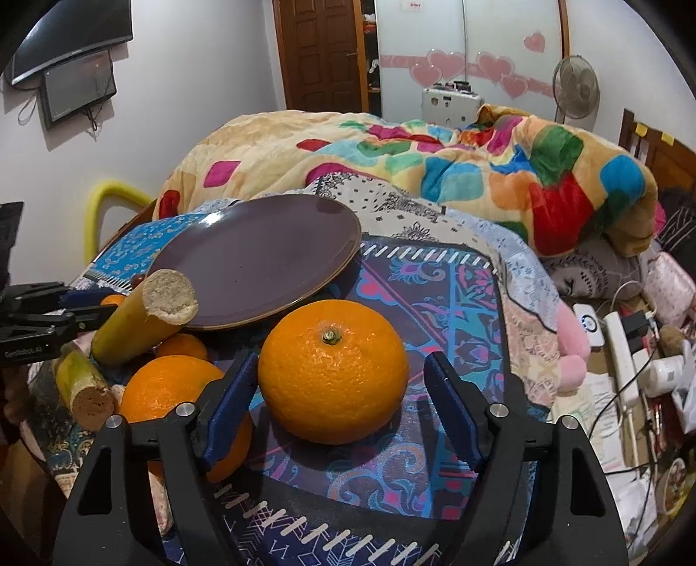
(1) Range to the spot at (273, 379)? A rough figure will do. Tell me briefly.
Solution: It's roughly 95 mm from the lens.
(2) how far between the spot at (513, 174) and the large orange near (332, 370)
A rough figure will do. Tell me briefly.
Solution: Best guess: 518 mm.
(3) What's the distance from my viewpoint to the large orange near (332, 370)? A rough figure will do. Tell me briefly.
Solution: Around 92 mm.
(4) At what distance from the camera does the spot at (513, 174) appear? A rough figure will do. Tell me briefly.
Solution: Approximately 401 mm.
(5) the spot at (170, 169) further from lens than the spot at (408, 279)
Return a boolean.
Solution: True
